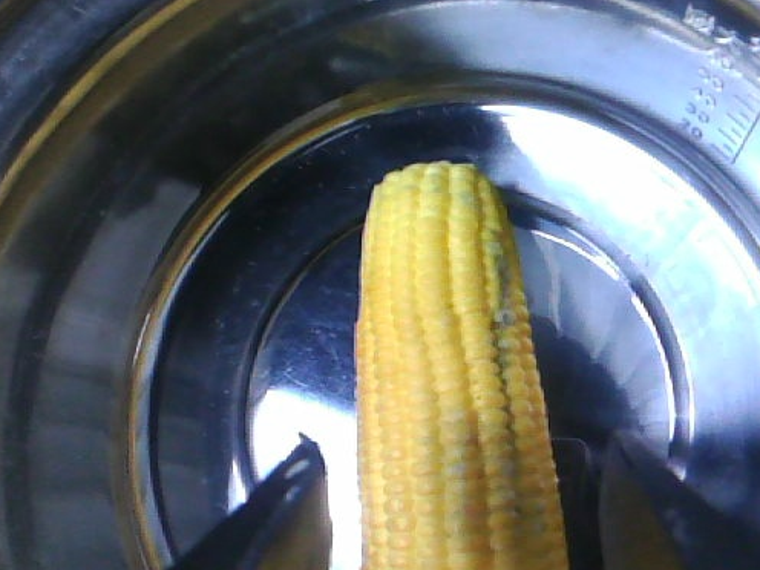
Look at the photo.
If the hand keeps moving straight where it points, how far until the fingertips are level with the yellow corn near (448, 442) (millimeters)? 43 mm more.
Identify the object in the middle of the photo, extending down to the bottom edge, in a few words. An ear of yellow corn
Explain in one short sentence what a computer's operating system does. An operating system manages a computer's hardware and lets other programs run on it.
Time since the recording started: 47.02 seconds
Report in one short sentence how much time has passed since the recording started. 47.02 seconds have passed since the recording started.
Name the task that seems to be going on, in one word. Picking
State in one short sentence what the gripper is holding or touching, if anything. The gripper does not appear to be holding anything, as its jaws are open on either side of the corn.
